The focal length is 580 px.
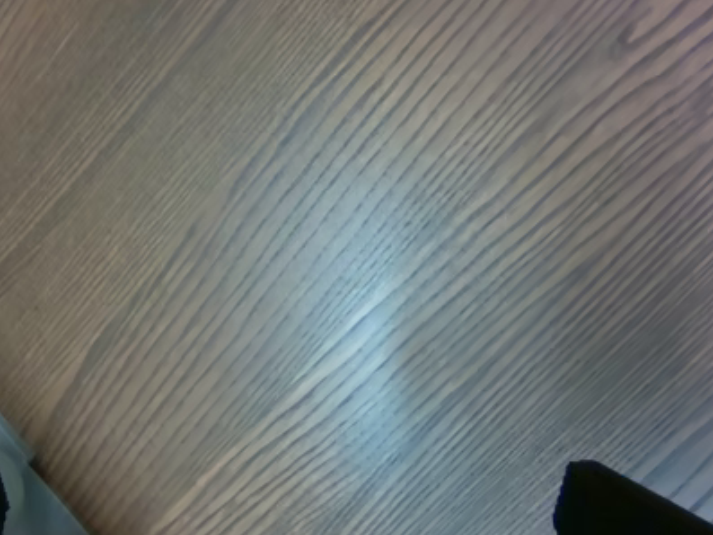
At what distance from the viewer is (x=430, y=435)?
13.72 inches

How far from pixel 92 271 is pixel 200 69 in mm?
159

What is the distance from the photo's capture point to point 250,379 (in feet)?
1.206

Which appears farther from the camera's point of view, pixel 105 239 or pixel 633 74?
pixel 105 239

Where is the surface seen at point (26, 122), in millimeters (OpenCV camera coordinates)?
(-246, -108, 405)

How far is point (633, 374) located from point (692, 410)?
0.032 metres

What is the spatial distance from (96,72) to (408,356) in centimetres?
29.2

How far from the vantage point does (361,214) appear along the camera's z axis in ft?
1.183

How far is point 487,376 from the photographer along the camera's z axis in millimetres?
345

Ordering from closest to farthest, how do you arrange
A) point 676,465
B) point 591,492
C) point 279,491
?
point 591,492
point 676,465
point 279,491

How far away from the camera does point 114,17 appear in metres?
0.395

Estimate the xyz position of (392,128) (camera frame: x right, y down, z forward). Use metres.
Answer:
(0.020, -0.084, 0.360)

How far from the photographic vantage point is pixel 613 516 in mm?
84

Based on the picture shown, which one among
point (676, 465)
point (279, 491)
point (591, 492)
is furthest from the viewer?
point (279, 491)

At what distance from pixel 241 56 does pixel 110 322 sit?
201 millimetres

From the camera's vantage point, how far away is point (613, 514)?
0.274 ft

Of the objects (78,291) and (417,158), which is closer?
(417,158)

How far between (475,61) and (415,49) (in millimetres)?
35

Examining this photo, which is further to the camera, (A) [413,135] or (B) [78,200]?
(B) [78,200]

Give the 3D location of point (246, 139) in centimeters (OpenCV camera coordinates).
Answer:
(-7.2, -8.4, 37.5)

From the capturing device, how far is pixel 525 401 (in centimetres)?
34.1

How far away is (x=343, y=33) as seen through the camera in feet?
1.206

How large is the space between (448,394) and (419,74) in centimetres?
19.0
